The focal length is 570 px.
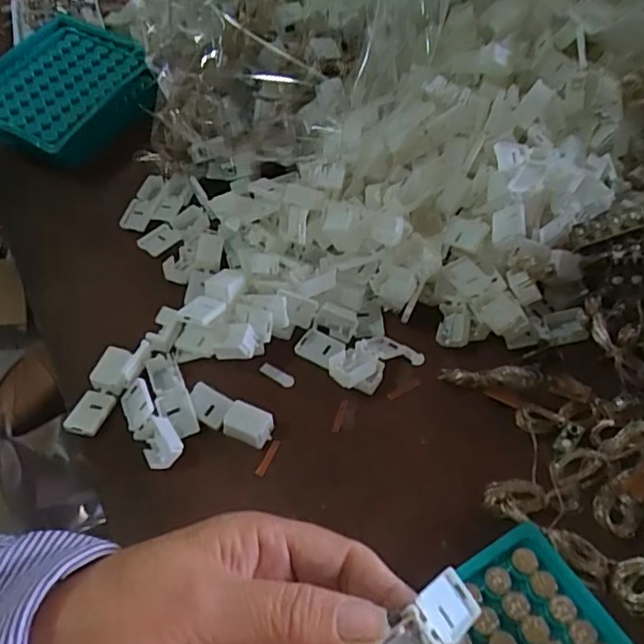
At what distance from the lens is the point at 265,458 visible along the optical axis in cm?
31.7

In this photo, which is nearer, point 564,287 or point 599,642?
point 599,642

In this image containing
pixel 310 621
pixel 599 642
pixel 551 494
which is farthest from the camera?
pixel 551 494

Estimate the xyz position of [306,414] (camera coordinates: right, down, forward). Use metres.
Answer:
(-0.009, 0.055, 0.337)

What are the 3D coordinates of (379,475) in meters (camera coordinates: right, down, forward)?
(0.032, 0.084, 0.314)

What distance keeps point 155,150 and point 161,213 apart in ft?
0.187

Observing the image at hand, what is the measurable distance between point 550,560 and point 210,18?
399 millimetres

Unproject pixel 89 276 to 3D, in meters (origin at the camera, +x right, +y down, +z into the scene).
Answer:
(-0.247, -0.048, 0.609)

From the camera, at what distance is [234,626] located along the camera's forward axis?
0.190m

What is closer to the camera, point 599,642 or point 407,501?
point 599,642

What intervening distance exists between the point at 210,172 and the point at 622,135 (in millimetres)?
304

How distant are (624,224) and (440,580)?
0.751 feet

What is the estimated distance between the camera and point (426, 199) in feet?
1.235

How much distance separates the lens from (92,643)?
193mm

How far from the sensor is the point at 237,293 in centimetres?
35.8

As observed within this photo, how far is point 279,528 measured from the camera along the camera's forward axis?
231 millimetres

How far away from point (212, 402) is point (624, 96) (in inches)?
13.46

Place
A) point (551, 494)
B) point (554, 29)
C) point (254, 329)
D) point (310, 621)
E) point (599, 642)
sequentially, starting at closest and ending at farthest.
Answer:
1. point (310, 621)
2. point (599, 642)
3. point (551, 494)
4. point (254, 329)
5. point (554, 29)

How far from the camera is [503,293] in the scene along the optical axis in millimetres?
364

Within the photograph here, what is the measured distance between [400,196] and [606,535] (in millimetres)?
226

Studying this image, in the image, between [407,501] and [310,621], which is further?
[407,501]

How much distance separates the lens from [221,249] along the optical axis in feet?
1.339

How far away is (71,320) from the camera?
2.169ft
